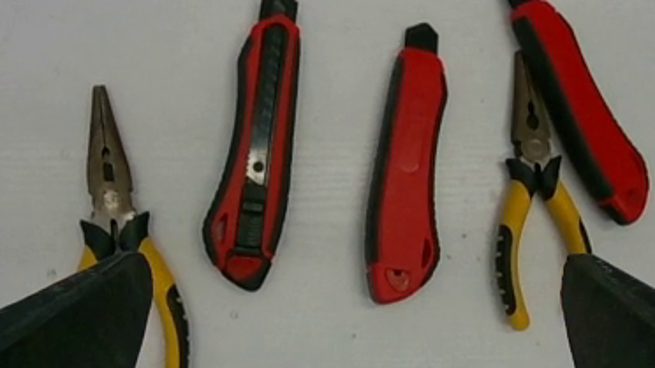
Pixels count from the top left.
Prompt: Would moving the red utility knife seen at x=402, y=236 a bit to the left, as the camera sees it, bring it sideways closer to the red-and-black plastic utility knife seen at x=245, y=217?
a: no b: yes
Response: b

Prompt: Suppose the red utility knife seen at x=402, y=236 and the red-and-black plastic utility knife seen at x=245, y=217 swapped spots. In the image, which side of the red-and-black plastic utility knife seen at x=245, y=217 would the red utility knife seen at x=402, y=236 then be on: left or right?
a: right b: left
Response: b

